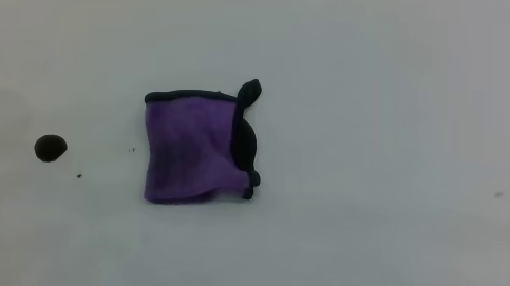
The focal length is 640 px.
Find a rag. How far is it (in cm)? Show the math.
Pixel: (197, 147)
Edges: (147, 141), (255, 142)
Size in the image = sqrt((255 - 147)^2 + (142 - 141)^2) = 108 px
Real size: about 9.9 cm
Distance from the camera = focal length * real size / size in the image = 640 * 9.9 / 108 = 58.7 cm
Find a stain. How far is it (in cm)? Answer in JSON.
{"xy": [50, 147], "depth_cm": 60.3}
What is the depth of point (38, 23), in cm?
69.1
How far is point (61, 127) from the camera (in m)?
0.61
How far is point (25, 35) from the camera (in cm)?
68.2
